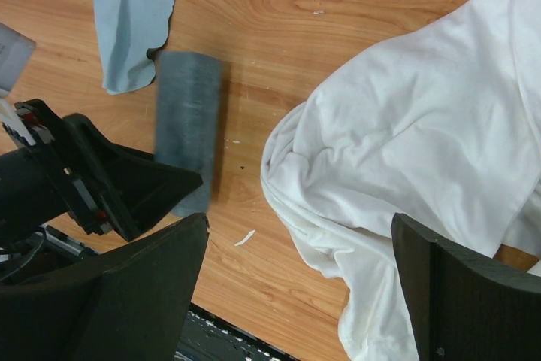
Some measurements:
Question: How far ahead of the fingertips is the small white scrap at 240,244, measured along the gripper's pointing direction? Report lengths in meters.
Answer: 0.097 meters more.

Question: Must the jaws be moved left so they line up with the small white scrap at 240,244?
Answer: Yes

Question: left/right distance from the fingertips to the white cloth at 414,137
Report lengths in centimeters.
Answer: Looks like 8.8 centimeters to the right.

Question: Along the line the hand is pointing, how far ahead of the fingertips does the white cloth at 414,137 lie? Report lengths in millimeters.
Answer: Roughly 111 millimeters.

